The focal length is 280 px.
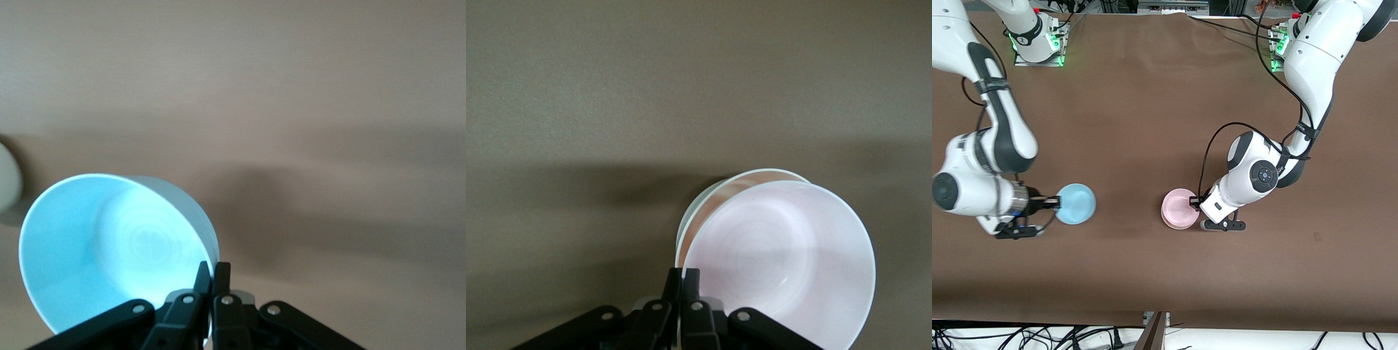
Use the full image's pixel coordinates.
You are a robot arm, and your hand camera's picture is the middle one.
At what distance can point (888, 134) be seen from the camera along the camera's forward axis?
27.2cm

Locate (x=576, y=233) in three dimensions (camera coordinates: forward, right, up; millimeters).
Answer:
(193, -85, -38)

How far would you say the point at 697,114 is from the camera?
0.210 m

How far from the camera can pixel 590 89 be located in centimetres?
18.5

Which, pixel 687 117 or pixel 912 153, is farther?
pixel 912 153

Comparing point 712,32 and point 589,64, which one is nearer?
point 589,64

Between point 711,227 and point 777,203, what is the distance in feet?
0.160

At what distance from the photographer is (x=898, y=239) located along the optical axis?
29.3 centimetres

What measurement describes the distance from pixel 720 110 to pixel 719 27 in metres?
0.061

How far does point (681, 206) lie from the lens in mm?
214

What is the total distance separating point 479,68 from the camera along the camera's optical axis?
6.51 inches

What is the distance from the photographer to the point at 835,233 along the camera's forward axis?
183 mm

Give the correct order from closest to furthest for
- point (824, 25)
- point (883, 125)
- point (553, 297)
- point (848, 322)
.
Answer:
1. point (848, 322)
2. point (553, 297)
3. point (824, 25)
4. point (883, 125)

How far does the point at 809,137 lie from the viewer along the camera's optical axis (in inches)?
9.56

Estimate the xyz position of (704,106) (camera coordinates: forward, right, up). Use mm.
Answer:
(211, 3, 54)

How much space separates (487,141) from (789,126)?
0.703 ft

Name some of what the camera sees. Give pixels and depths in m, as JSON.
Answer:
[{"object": "pink bowl", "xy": [779, 262], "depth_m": 0.208}]

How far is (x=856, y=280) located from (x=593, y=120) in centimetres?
19.9
